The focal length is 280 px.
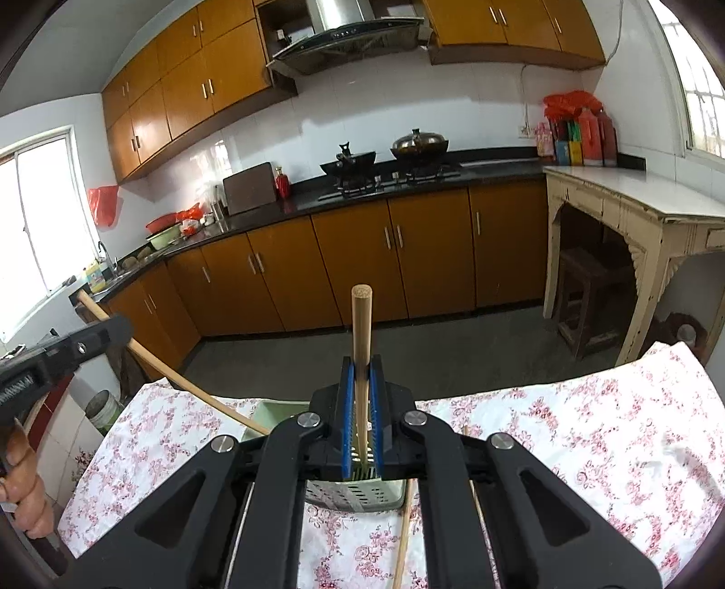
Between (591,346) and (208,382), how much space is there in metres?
2.090

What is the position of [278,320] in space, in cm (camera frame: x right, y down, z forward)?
(-51.6, 15.9, 168.3)

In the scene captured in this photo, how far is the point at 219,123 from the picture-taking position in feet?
4.808

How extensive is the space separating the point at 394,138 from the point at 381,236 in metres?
0.752

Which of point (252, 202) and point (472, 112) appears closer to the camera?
point (472, 112)

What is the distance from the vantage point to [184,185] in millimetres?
1889

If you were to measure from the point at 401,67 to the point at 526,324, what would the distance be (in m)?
1.704

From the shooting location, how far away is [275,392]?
1.330m

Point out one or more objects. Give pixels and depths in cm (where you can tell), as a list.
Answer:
- holder (362, 497): 22.5 cm
- cream side table (635, 213)

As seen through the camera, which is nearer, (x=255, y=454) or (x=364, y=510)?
(x=255, y=454)

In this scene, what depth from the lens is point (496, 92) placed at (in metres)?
1.282

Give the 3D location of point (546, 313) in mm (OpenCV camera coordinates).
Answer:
(1004, 102, 1281)

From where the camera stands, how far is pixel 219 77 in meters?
1.118

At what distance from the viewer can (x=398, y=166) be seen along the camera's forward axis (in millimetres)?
1493

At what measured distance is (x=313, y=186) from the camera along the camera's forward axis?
1775 mm

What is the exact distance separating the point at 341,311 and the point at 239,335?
864 mm

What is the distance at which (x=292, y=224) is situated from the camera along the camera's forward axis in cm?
134.7
